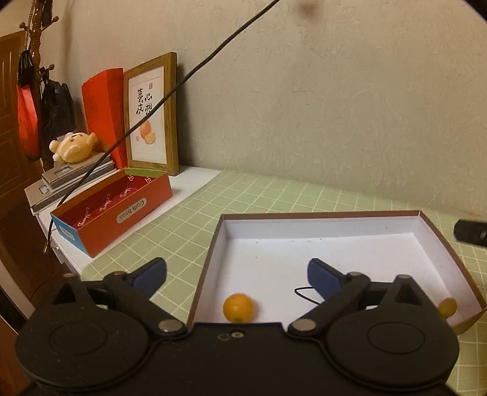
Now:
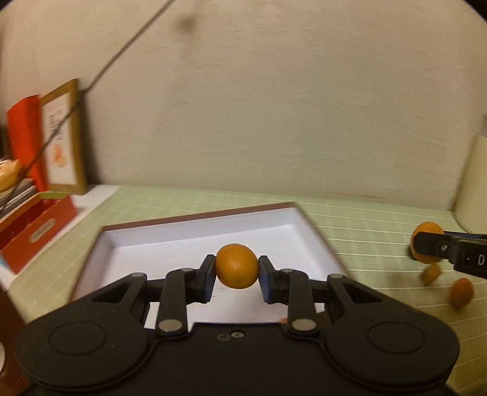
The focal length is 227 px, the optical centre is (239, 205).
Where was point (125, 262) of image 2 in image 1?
[247, 257]
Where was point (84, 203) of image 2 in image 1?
[178, 185]
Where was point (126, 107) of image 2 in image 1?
[235, 87]
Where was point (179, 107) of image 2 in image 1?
[299, 94]
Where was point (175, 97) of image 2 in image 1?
[296, 83]
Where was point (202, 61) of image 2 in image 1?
[326, 50]
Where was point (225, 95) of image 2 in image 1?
[351, 89]
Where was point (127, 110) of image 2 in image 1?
[235, 91]
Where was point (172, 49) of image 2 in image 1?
[292, 33]
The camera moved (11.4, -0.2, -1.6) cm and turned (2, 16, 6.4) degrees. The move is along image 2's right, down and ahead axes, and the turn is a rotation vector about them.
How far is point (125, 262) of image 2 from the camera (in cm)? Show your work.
In image 1: (247, 257)
Lens distortion: too large to triangulate
Depth ≈ 31.2 cm
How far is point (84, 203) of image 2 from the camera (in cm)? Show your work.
In image 1: (178, 185)
Lens distortion: too large to triangulate
Depth ≈ 50.3 cm
